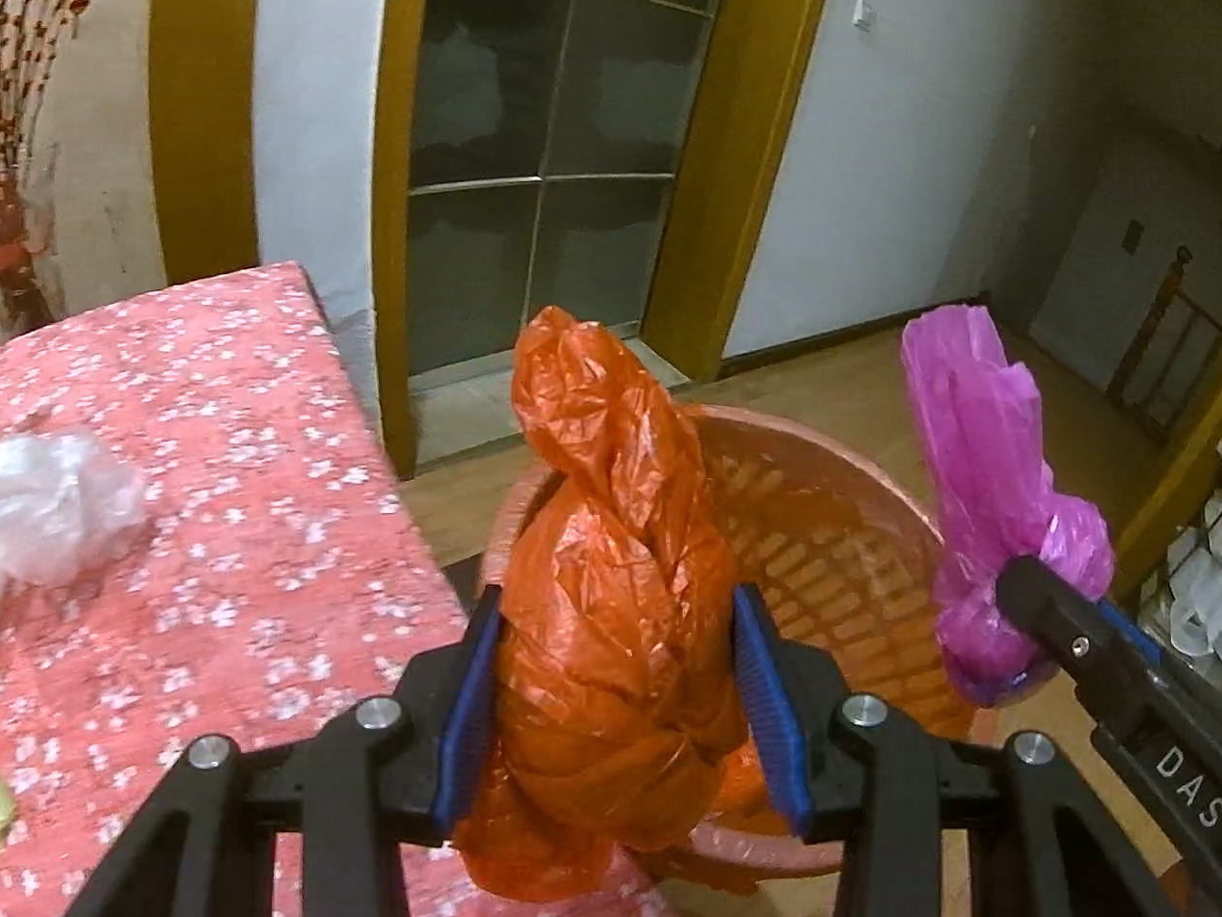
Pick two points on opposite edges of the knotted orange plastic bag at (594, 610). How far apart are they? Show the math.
Actual size: about 4.3 cm
Edges: (502, 599), (728, 626)
Size in the image = sqrt((728 - 502)^2 + (626 - 599)^2) = 228 px
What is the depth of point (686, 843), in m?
0.178
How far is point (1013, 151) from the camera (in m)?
2.252
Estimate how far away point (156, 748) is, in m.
0.142
